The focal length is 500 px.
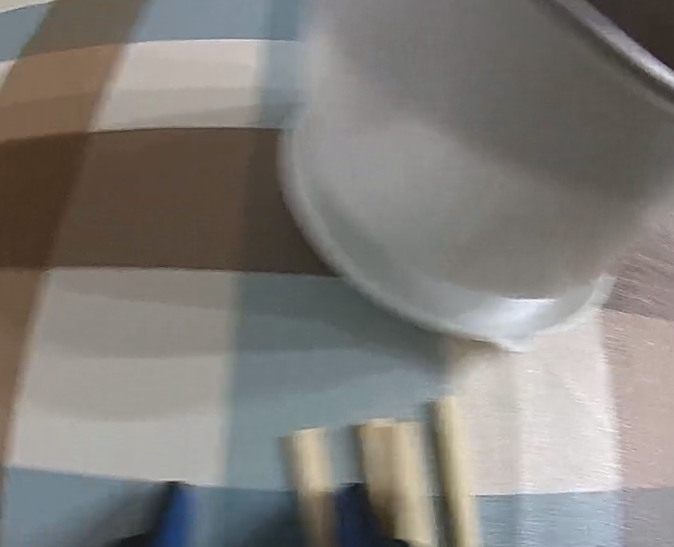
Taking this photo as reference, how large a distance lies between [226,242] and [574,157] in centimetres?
10.7

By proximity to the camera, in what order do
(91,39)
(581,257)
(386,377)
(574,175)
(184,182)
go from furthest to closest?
(91,39) → (184,182) → (386,377) → (581,257) → (574,175)

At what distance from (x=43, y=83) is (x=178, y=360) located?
0.154m

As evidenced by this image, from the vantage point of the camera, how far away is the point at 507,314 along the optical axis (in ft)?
0.416

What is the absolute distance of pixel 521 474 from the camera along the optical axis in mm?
129

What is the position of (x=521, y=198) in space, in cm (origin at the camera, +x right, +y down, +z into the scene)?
(3.4, -1.5, 8.7)

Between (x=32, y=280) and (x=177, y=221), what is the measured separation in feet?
0.168

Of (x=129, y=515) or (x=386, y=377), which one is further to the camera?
(x=386, y=377)

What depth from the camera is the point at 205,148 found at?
0.561ft

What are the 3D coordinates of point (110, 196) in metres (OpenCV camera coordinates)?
(-0.076, -0.029, 0.156)

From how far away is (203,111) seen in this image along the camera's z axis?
0.181m

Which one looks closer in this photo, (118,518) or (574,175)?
(574,175)

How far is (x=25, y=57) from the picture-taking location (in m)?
0.197

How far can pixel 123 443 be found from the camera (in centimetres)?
11.7

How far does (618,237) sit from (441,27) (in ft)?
0.191

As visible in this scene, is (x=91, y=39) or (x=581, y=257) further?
(x=91, y=39)

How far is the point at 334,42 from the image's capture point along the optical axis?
9.2 centimetres

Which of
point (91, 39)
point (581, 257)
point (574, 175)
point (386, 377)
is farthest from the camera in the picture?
point (91, 39)

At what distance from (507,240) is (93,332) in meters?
0.113

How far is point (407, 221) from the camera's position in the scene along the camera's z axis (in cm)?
10.9

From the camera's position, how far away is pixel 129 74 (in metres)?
0.190

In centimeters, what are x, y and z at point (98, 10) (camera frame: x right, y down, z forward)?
(-11.8, -15.0, 21.9)

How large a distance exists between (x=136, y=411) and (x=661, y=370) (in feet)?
0.594
